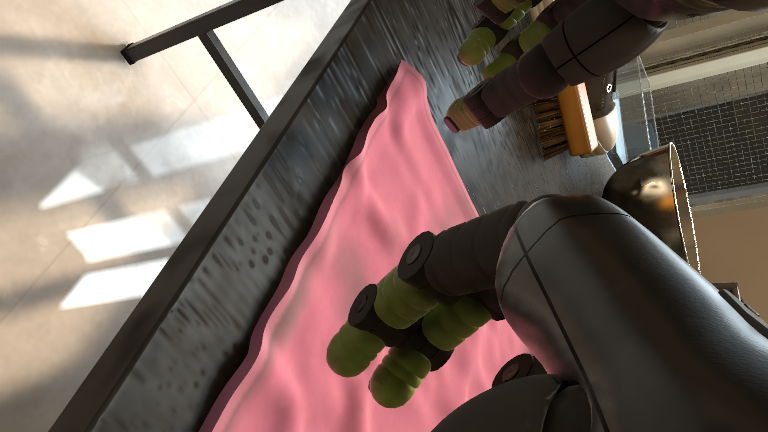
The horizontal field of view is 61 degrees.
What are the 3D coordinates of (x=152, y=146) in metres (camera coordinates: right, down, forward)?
(-0.406, -0.122, 1.143)

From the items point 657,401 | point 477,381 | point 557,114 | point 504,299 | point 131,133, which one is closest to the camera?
point 657,401

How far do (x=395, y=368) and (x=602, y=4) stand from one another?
156 mm

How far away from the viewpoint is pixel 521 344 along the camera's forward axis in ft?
1.521

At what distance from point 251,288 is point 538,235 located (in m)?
0.134

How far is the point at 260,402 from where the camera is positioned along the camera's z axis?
221 millimetres

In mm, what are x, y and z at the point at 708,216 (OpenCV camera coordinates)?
(497, 1, 999)

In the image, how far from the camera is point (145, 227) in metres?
1.101

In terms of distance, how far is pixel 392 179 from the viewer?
0.337 m

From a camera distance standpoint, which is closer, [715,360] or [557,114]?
[715,360]

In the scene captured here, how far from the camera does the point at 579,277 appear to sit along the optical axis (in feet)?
0.359

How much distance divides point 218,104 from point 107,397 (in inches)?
46.94

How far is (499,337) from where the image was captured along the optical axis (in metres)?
0.432

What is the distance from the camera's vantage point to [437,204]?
380 millimetres

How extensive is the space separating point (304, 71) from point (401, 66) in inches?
2.82

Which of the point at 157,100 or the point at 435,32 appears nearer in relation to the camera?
the point at 435,32

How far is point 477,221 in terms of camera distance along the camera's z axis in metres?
0.161

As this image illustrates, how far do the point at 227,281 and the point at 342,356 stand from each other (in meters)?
0.055

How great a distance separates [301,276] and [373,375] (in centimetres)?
6.2

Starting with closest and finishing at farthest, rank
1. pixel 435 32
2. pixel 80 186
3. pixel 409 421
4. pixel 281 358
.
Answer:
pixel 281 358 < pixel 409 421 < pixel 435 32 < pixel 80 186

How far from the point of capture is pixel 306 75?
1.010ft

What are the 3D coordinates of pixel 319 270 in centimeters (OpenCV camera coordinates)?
(-2.6, 2.2, 26.5)
